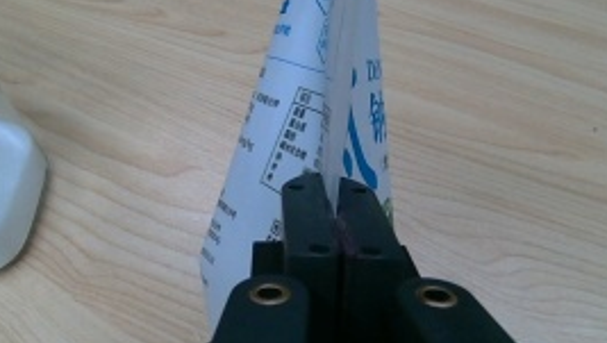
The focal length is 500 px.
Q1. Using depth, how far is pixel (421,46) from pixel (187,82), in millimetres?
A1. Looks like 140 mm.

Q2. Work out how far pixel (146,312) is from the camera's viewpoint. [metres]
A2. 0.202 m, roughly.

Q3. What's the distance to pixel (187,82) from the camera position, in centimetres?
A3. I'd say 28.8 cm.

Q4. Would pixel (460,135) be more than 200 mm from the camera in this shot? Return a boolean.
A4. True

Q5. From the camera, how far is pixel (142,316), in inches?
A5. 7.9 in.

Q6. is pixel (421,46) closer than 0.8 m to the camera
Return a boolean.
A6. True

